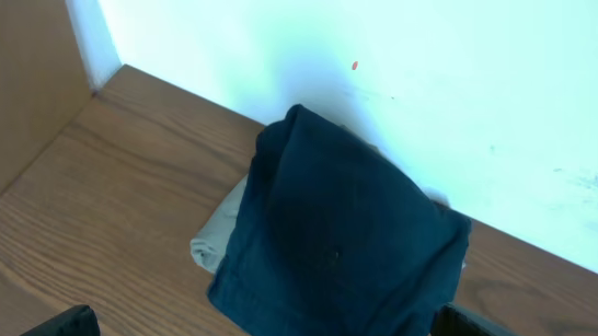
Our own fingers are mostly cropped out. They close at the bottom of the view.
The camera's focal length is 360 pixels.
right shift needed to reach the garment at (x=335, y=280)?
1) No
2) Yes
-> 2)
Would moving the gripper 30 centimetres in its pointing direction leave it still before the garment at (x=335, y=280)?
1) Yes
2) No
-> 2)
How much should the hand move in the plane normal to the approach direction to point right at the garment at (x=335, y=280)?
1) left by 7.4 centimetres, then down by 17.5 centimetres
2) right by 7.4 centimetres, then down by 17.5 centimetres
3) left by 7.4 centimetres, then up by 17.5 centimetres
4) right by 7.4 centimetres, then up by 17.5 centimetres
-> 2)
